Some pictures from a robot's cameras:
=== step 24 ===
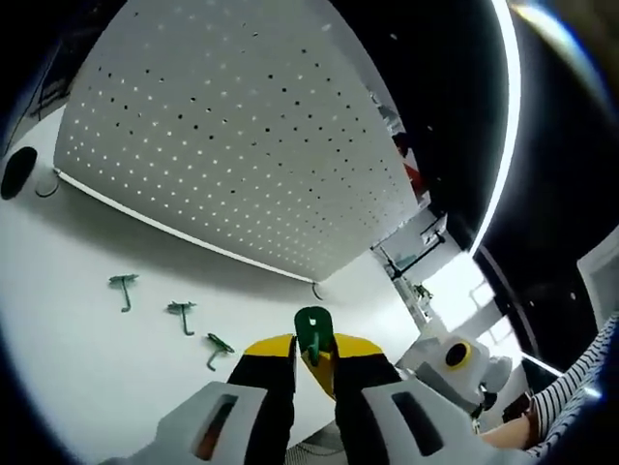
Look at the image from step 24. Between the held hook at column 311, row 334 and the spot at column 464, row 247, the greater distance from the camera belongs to the spot at column 464, row 247.
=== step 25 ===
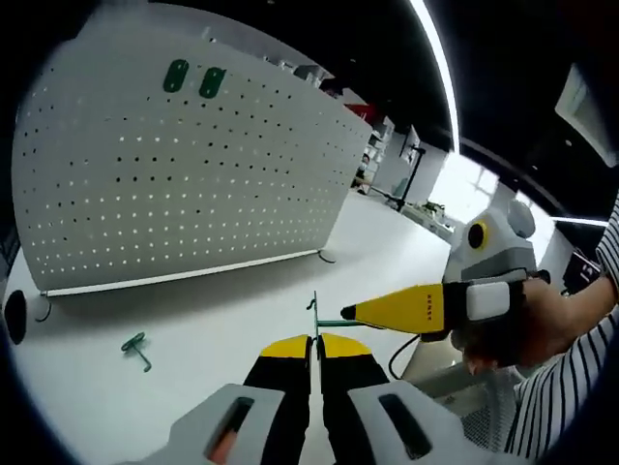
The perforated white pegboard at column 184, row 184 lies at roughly 240 mm from the camera.
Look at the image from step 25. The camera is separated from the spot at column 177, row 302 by 263 mm.
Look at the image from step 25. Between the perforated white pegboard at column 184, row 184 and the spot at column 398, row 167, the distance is 5071 mm.
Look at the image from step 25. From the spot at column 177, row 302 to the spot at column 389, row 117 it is 5448 mm.
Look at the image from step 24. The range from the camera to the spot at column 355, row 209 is 412 mm.
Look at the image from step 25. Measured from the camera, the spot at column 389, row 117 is 4186 mm away.
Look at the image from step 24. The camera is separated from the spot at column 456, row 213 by 3920 mm.
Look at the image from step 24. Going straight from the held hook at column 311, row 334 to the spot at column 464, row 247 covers 5923 mm.
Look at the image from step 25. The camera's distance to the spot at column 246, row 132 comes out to 263 mm.
